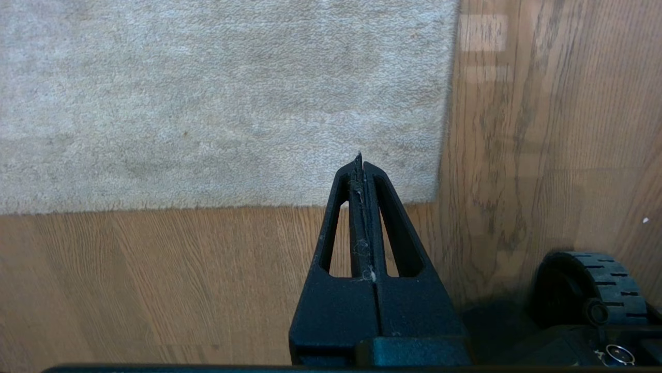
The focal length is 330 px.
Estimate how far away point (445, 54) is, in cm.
39.8
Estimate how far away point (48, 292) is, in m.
0.595
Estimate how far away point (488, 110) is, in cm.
43.4
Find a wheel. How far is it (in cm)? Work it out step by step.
Pixel: (587, 291)
Opposite edges: (533, 290), (638, 286)
Span in pixels = sqrt((638 - 533)**2 + (290 - 286)**2) = 105 px
Physical span ~ 13.9 cm
Depth = focal length * physical span / span in pixels = 330 * 13.9 / 105 = 43.7 cm
